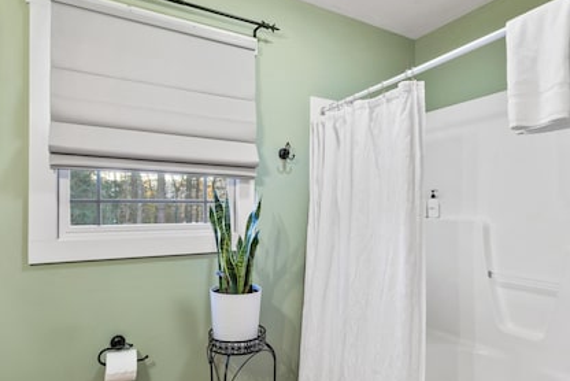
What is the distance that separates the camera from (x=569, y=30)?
1.14 m

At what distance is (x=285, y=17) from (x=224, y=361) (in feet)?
6.11

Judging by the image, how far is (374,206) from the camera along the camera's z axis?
1655 mm

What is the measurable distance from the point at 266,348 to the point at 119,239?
0.85 meters

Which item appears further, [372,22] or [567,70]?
[372,22]

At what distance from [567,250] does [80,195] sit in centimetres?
225

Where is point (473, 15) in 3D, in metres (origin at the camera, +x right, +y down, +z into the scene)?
(1.12, -1.02, 2.29)

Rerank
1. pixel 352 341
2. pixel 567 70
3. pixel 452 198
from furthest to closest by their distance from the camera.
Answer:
pixel 452 198 > pixel 352 341 > pixel 567 70

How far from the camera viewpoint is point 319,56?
222cm

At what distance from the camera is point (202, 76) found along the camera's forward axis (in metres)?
1.81

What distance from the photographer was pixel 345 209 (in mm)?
1815

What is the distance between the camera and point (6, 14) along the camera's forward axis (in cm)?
149

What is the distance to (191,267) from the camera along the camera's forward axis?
177cm

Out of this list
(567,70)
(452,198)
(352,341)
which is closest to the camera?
(567,70)

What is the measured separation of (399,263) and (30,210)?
148 centimetres

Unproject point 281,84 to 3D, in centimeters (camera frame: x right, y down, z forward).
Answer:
(-2, -57, 207)

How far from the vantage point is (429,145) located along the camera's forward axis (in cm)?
245

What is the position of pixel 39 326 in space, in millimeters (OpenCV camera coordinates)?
(-993, 554, 1456)

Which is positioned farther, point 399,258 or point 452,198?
point 452,198

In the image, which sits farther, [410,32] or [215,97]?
[410,32]

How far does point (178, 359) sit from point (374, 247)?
107 cm

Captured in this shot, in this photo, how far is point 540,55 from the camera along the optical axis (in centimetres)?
118

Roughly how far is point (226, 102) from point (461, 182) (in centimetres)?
145
